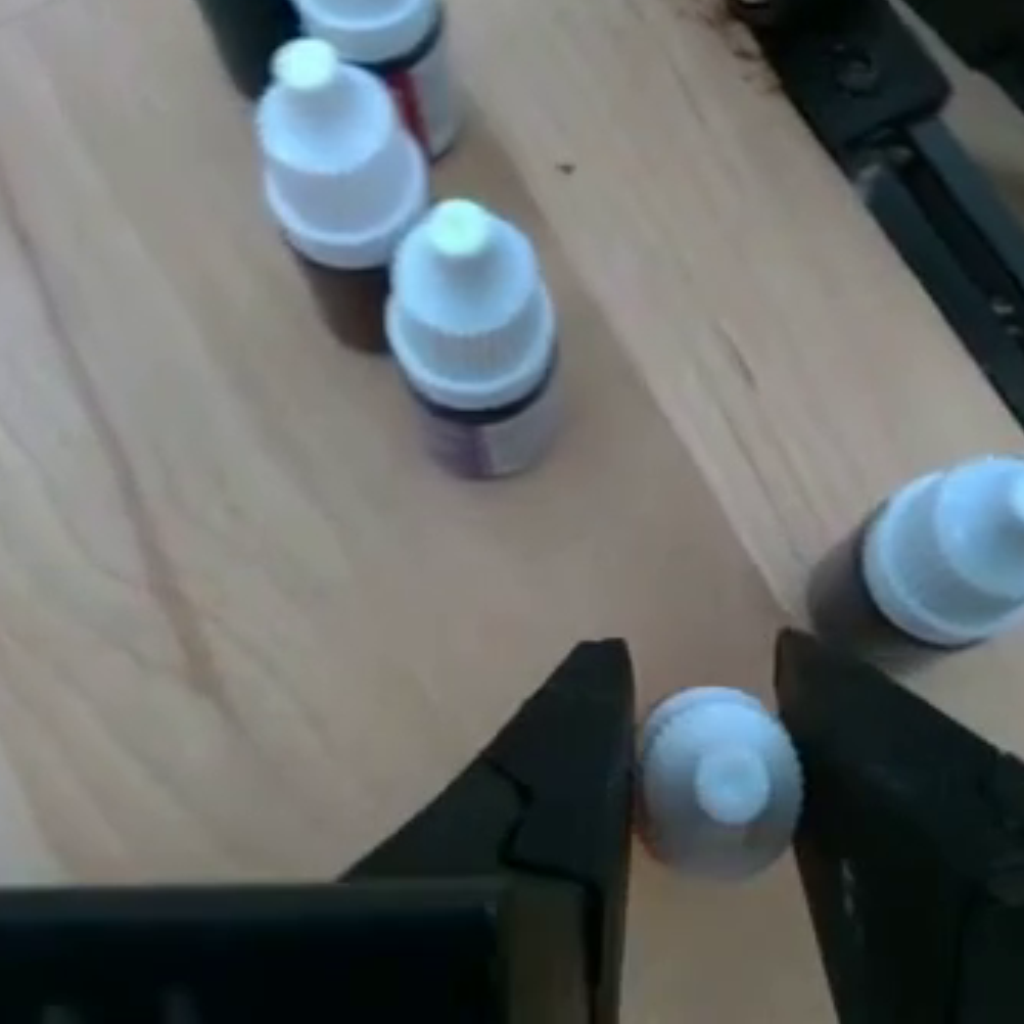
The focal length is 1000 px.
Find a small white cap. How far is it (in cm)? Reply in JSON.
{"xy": [467, 314], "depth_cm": 9.7}
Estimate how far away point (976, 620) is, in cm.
9.8
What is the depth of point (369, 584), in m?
0.130
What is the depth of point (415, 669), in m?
0.127
